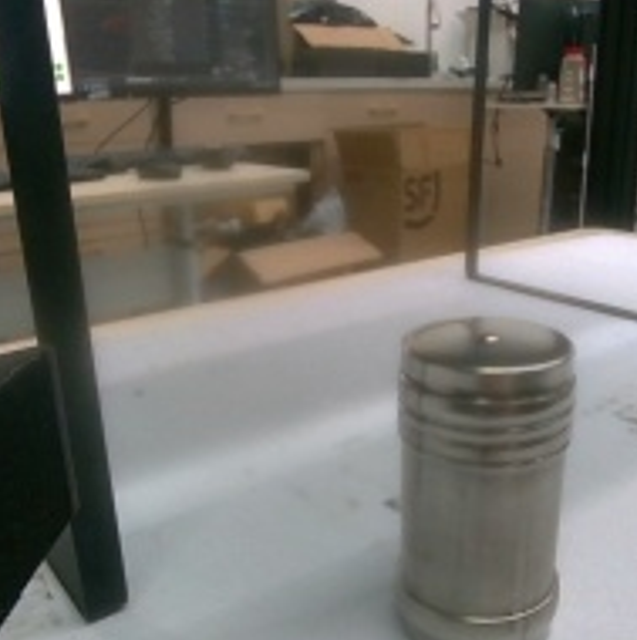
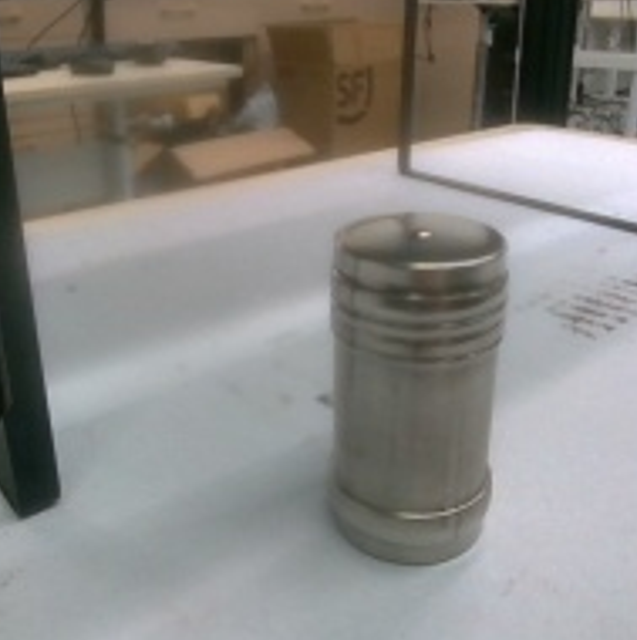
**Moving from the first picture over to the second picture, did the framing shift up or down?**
Down.

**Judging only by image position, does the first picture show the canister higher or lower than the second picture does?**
Lower.

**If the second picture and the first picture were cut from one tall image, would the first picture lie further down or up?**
Up.

